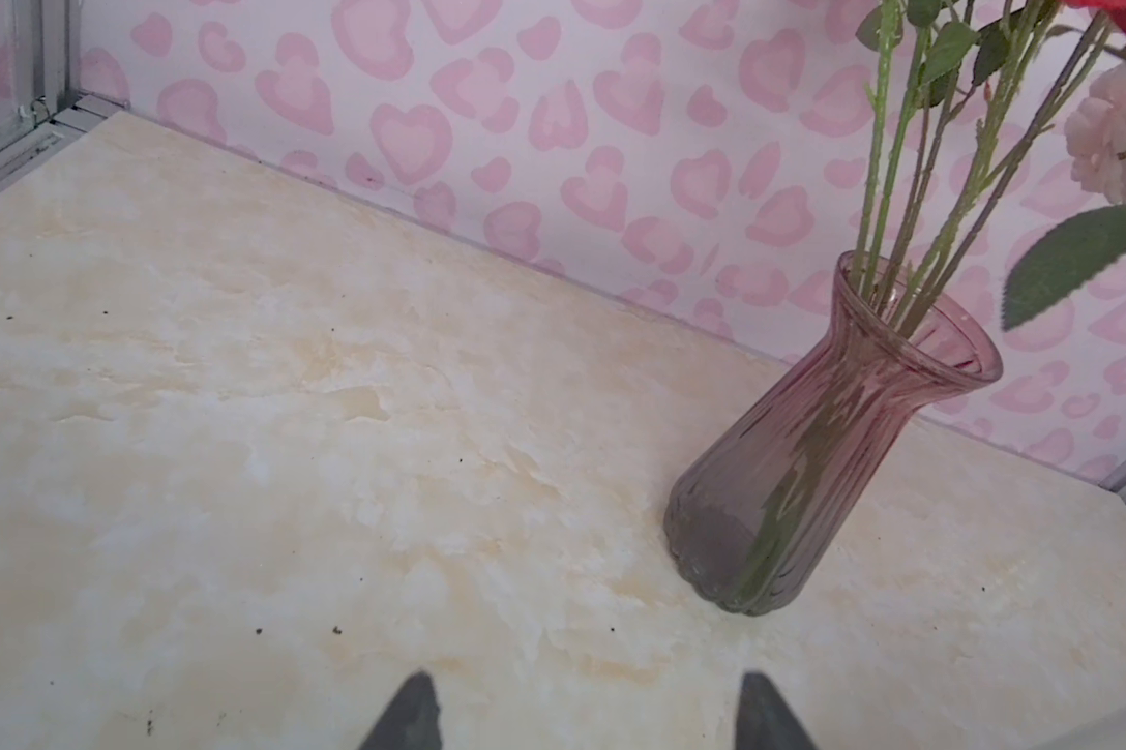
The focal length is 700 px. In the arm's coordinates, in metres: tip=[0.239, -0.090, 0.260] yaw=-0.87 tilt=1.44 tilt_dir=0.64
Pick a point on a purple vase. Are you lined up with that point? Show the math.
Purple vase: at (829, 450)
Spot straight below the gripper: below the picture
Offset right in the picture ≈ 0.208 m
Offset up in the picture ≈ 0.230 m
Picture right, in the arm's axes = (cos(yaw), sin(yaw)) = (cos(-0.87), sin(-0.87)) = (0.645, -0.764)
Picture up, in the arm's axes = (-sin(yaw), cos(yaw)) = (0.764, 0.645)
Move = offset right · picture right + offset up · picture up = 0.208 · (0.645, -0.764) + 0.230 · (0.764, 0.645) = (0.310, -0.011) m
Target = tip + move = (0.239, -0.090) + (0.310, -0.011) = (0.549, -0.101) m
Length of the move = √(0.310² + (-0.011)²) = 0.310 m
Lined up (within 0.02 m)? 0.310 ≥ 0.02, so no
